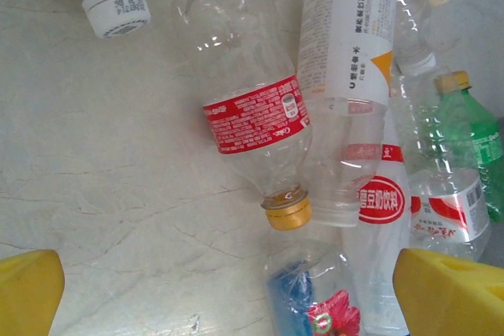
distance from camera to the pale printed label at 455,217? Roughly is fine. 296mm.
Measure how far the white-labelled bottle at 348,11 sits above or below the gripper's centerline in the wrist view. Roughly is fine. 52mm up.
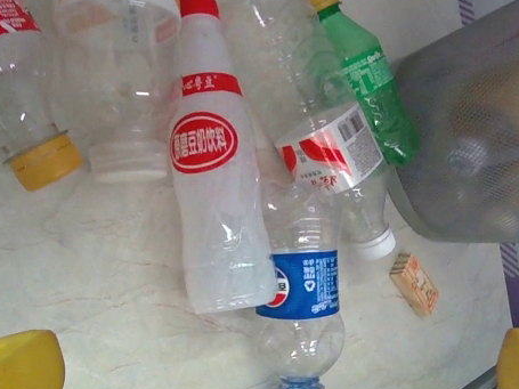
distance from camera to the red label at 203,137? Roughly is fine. 260mm.
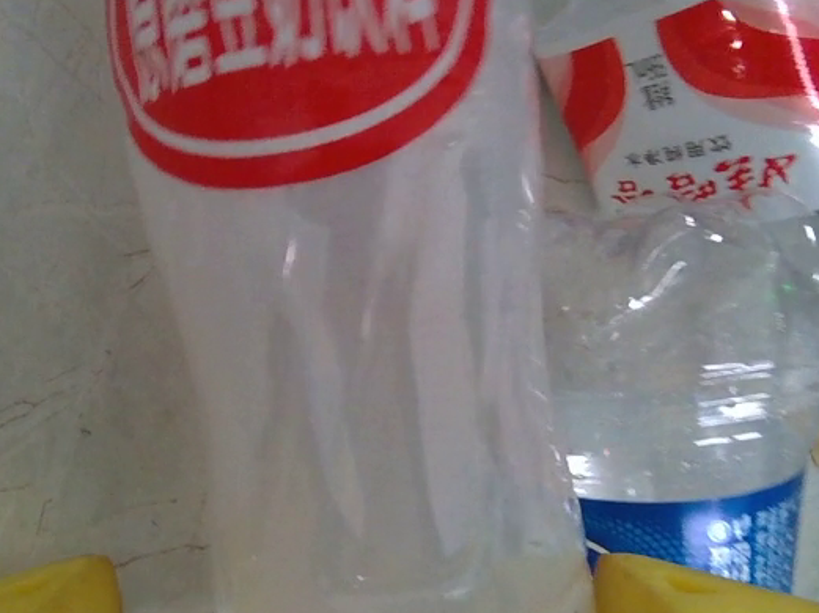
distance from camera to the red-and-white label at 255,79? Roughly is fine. 62mm.
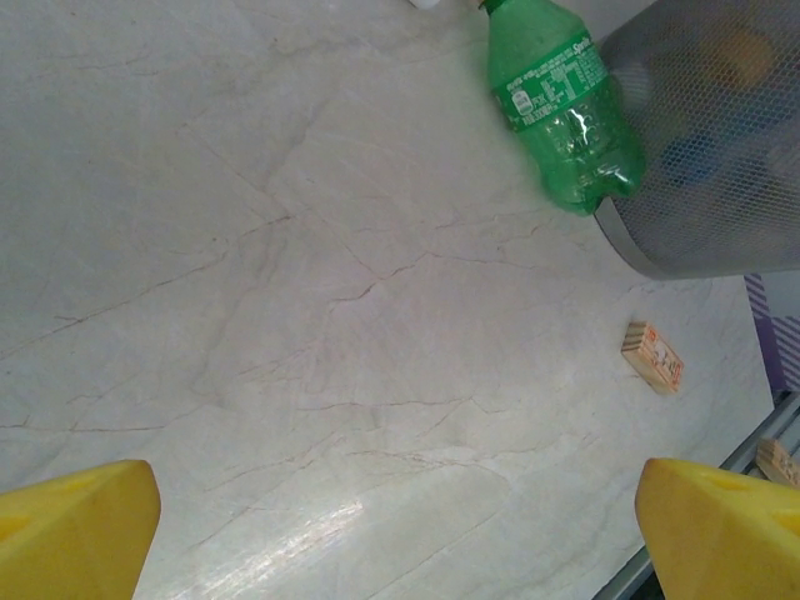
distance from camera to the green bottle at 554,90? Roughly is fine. 279mm.
